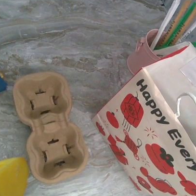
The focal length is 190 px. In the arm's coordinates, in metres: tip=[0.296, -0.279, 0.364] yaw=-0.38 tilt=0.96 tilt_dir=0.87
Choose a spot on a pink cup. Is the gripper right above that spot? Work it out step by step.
Pink cup: at (141, 58)
Where the gripper would land: (55, 179)
Offset right in the image ~ 0.177 m
Offset up in the image ~ 0.299 m
Image right, in the arm's axes = (cos(yaw), sin(yaw)) = (cos(-0.38), sin(-0.38)) = (0.929, -0.371)
Image up, in the arm's axes = (-sin(yaw), cos(yaw)) = (0.371, 0.929)
Move = offset right * image right + offset up * image up = 0.177 * (0.929, -0.371) + 0.299 * (0.371, 0.929) = (0.275, 0.212) m
Target = tip + move = (0.296, -0.279) + (0.275, 0.212) = (0.571, -0.067) m
Distance to move = sqrt(0.275**2 + 0.212**2) = 0.347 m
Lined up (within 0.02 m)? 0.347 >= 0.02, so no
